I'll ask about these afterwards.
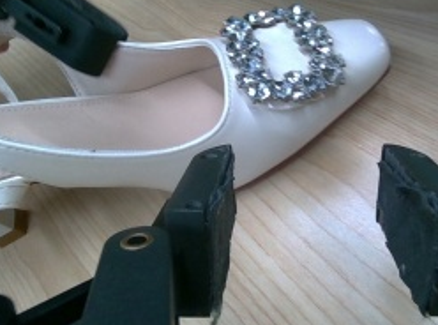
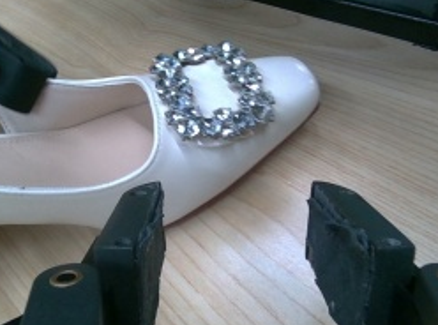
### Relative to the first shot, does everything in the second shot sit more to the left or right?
left

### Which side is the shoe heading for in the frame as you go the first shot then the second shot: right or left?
left

